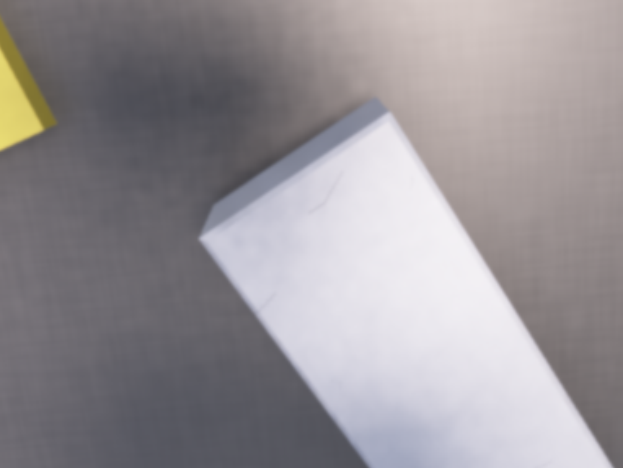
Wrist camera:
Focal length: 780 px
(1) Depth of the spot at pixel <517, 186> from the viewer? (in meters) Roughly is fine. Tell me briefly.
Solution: Maybe 0.17 m.
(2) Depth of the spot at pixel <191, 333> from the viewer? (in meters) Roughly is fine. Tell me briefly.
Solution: Maybe 0.17 m.
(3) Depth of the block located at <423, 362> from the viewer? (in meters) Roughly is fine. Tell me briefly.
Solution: Maybe 0.15 m.
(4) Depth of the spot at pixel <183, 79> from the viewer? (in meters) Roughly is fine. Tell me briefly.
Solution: Maybe 0.16 m.
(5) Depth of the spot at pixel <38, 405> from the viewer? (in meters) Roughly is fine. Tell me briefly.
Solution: Maybe 0.18 m.
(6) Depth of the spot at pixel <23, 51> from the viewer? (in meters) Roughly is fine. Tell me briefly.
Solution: Maybe 0.16 m.
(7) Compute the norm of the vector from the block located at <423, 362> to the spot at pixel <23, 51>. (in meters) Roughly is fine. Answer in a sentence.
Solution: My estimate is 0.10 m.
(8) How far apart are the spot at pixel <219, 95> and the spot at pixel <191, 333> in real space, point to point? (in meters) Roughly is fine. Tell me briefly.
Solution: Best guess: 0.05 m.
